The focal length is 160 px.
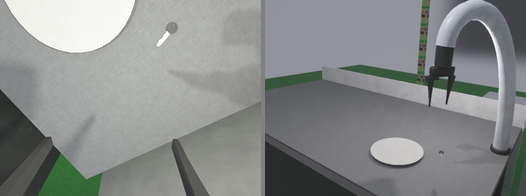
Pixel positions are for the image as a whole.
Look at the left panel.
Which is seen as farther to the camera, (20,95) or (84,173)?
(84,173)

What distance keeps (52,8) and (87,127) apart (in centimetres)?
27.6

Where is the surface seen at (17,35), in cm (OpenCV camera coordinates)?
(-23.4, -12.8, 32.3)

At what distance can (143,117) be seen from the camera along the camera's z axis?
40.3cm

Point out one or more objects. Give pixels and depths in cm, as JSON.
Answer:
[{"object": "key", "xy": [169, 31], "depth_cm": 32.1}]

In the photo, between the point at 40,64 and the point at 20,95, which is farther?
the point at 20,95

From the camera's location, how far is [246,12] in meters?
0.31

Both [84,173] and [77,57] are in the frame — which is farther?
[84,173]

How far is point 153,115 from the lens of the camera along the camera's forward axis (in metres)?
0.40

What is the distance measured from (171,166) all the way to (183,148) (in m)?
0.07

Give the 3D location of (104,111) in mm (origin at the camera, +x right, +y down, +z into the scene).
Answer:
(-64, 35, 395)

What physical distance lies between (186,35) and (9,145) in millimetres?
675

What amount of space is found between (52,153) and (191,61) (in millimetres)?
707

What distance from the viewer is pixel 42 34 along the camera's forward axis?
1.017ft

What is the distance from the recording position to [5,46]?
33.1 centimetres

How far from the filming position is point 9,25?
1.035 ft

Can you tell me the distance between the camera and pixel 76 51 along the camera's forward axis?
0.32 metres

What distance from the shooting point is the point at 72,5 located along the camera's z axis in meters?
0.30
